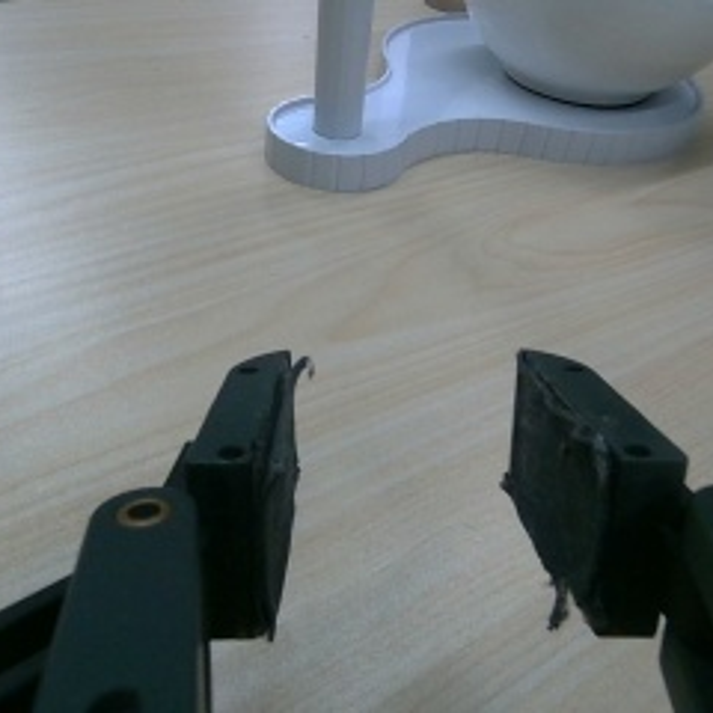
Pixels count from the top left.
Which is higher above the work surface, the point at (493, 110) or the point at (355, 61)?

point at (355, 61)

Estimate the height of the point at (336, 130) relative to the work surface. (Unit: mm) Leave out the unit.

17

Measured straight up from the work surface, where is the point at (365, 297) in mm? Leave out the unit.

0

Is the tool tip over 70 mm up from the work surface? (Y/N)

N

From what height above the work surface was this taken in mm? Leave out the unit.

125

